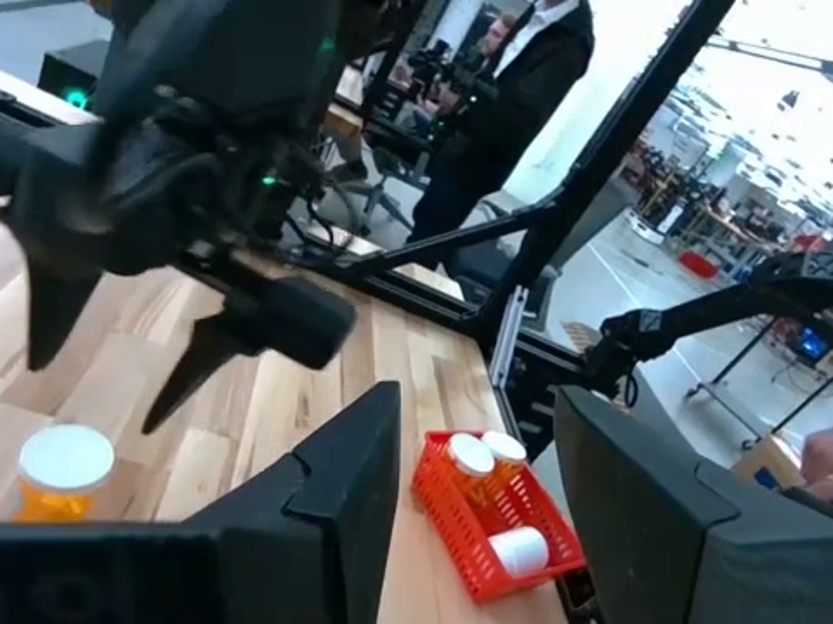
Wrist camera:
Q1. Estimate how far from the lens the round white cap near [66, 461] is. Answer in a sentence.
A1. The estimated depth of the round white cap near [66, 461] from the camera is 0.309 m.

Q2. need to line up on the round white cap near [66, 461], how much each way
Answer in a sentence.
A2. The sideways and vertical offset from the gripper's axis to the round white cap near [66, 461] is 0.214 m left and 0.125 m down.

